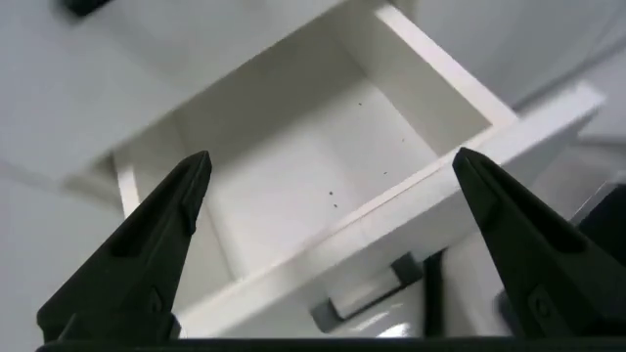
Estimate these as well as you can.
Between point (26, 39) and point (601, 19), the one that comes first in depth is point (26, 39).
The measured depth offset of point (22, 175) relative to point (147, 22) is 1.4 inches.
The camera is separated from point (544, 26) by 17.3 inches.
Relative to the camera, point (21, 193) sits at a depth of 9.6 inches.
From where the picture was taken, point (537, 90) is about 23.5 inches away.
